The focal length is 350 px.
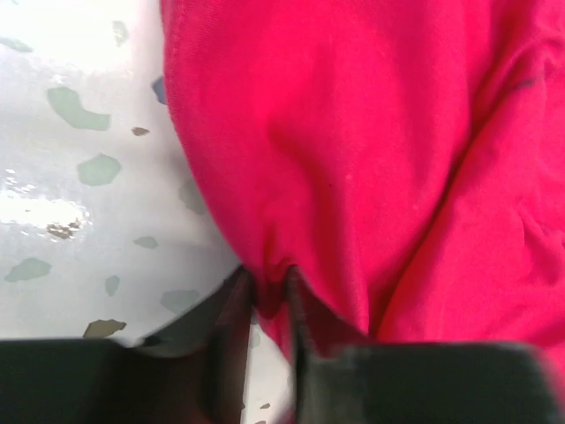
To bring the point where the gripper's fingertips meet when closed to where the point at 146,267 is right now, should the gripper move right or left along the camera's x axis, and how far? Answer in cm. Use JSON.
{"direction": "left", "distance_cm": 4.8}

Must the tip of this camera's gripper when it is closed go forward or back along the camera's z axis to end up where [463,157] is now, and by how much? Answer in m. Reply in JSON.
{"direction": "forward", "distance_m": 0.022}

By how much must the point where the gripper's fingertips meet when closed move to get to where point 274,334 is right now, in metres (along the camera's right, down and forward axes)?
(0.002, 0.030, 0.009)

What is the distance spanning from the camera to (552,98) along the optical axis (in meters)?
0.189

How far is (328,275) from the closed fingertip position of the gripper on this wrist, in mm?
26

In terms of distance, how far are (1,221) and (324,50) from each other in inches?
5.18

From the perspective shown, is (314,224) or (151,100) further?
(314,224)

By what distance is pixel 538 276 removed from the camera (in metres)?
0.210

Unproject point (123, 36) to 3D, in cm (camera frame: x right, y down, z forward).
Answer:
(-5.5, -6.0, 11.4)

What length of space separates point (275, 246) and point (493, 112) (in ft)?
0.412

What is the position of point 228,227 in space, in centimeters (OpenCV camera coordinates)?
(-2.4, 0.5, 13.6)

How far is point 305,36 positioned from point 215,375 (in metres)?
0.123

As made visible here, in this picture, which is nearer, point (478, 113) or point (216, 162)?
point (216, 162)

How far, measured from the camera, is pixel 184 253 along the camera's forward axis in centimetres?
14.1

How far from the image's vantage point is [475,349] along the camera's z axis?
33 millimetres

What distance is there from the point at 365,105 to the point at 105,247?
119 mm

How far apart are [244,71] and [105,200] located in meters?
0.070

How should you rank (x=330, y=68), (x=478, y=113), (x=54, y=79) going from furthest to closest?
1. (x=478, y=113)
2. (x=330, y=68)
3. (x=54, y=79)

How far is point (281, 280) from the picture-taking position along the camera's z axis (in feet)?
0.483

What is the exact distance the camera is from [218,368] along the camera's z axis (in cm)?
6.4

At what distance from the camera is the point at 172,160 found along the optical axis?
0.130m

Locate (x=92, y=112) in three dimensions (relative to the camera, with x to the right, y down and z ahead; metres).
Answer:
(-0.067, -0.035, 0.116)

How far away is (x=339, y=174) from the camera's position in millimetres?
143

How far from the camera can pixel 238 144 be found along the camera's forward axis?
131 millimetres

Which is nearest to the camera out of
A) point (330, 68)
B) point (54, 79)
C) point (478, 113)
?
point (54, 79)

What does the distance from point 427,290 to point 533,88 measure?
0.108m

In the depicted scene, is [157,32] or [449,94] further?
[449,94]
